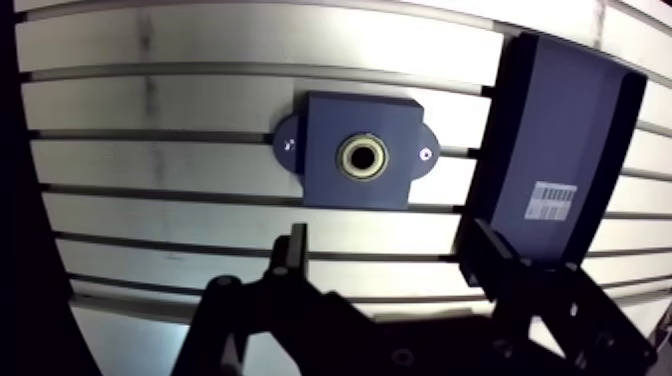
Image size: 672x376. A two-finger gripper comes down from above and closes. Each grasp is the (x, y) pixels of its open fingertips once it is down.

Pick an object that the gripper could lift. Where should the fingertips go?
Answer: [[473, 126], [524, 135]]

